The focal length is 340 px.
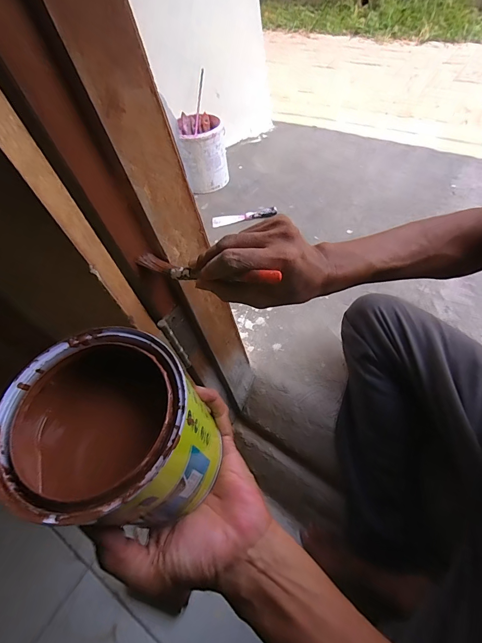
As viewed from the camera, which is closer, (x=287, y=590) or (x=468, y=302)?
(x=287, y=590)

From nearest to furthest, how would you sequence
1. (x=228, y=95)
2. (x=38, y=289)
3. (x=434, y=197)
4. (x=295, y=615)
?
1. (x=295, y=615)
2. (x=38, y=289)
3. (x=434, y=197)
4. (x=228, y=95)

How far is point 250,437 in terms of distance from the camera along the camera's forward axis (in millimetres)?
719

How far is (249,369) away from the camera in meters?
0.67

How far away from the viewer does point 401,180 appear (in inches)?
43.74

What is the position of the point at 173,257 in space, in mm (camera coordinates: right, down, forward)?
(-74, -71, 380)

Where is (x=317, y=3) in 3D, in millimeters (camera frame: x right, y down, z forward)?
(495, -2039, 2120)

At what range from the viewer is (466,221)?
1.171 ft

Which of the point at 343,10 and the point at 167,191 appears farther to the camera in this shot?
the point at 343,10

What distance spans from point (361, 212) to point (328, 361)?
568mm

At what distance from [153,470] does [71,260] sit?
0.19 metres

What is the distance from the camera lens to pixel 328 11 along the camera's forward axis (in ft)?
6.76

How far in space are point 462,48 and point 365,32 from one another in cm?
57.7

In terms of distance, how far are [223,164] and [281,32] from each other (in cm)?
174.0

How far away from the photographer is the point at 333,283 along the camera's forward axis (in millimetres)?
341

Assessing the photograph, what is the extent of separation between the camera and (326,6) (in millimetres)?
2073

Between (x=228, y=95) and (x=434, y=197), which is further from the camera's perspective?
(x=228, y=95)

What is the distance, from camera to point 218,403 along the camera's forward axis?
29.4 cm

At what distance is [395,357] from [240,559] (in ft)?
1.33

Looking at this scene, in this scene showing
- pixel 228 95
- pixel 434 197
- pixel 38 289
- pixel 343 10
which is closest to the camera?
pixel 38 289

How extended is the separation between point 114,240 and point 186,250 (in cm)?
8.7

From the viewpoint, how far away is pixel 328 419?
0.63 m

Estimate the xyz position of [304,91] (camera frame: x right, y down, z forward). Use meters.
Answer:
(0.325, -1.168, 1.682)
